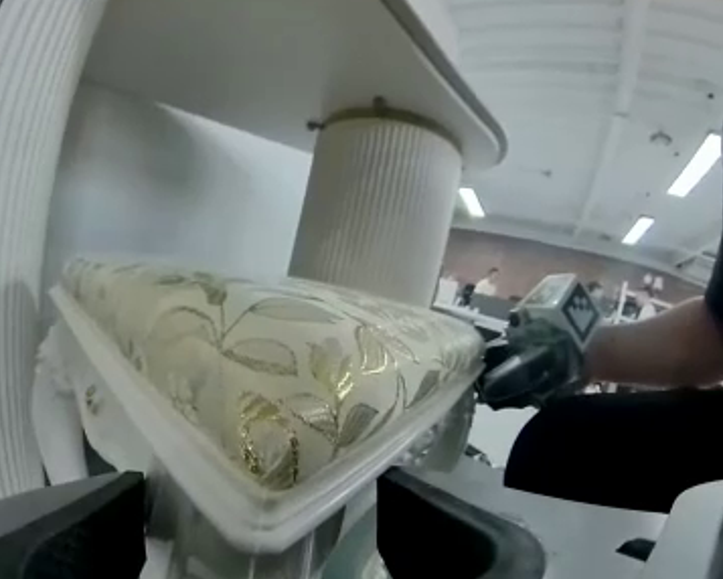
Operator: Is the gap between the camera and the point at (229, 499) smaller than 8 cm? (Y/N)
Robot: Y
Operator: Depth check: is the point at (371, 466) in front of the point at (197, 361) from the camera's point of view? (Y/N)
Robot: N
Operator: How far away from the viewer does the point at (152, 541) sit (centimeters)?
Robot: 6.7 cm
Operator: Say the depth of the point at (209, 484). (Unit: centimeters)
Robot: 5.2 cm
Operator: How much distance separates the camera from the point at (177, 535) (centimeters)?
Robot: 7.0 cm
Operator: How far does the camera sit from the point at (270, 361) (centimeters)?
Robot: 6.8 cm
